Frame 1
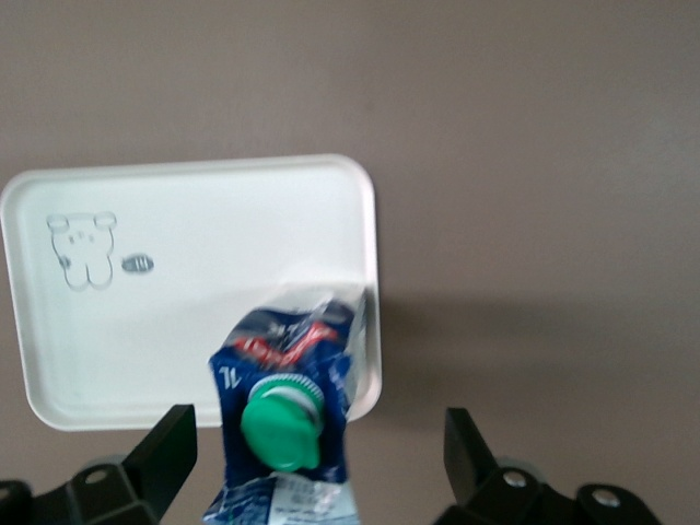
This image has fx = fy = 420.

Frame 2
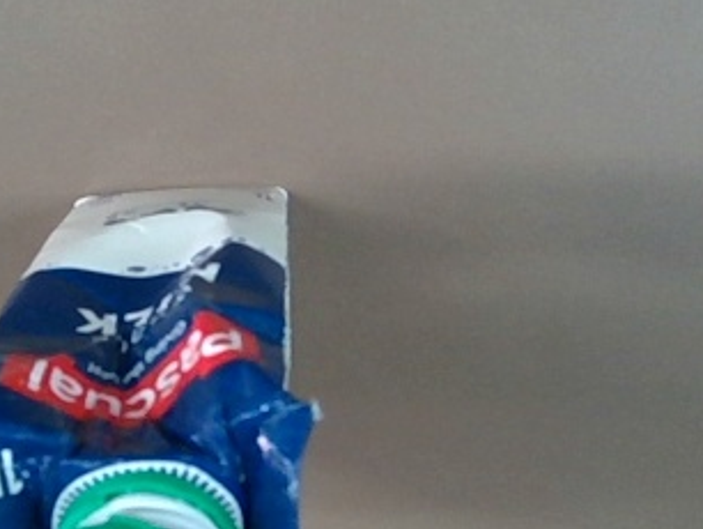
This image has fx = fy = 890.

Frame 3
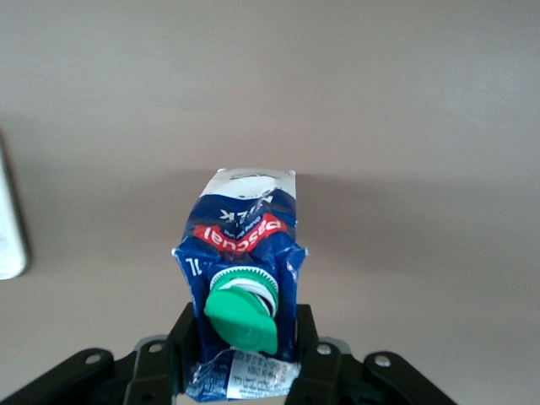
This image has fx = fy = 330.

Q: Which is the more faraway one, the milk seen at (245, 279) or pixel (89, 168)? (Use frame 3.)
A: Pixel (89, 168), by depth.
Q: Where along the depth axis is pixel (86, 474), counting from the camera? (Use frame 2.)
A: It's roughly 5.2in from the lens.
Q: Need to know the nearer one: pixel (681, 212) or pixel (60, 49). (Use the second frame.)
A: Should be pixel (60, 49).
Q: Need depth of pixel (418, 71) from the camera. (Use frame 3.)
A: About 15.2in from the camera.
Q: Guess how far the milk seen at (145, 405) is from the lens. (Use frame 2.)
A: The camera is 6.0in from the milk seen at (145, 405).
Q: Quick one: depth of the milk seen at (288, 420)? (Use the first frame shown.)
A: Approximately 6.4in.
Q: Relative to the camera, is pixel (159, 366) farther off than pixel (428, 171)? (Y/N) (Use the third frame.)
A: N
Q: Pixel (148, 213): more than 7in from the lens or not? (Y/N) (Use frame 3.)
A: Y
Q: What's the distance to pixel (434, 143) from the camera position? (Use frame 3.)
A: It's 16.0in away.
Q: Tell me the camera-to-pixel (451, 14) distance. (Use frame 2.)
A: The camera is 12.0in from pixel (451, 14).
